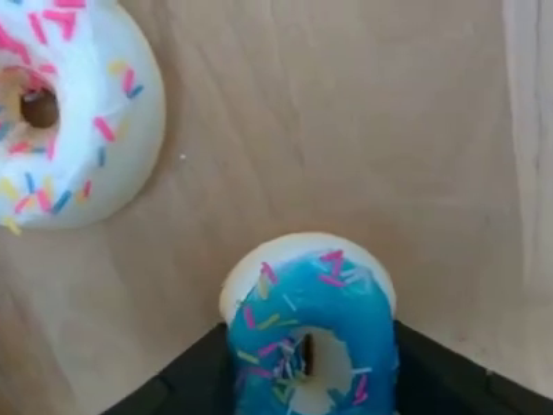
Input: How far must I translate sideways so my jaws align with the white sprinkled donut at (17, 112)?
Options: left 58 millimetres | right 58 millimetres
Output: left 58 millimetres
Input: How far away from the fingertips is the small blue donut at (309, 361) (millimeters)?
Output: 17 millimetres
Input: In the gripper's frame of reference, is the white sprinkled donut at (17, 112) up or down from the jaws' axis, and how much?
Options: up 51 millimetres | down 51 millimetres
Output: up 51 millimetres
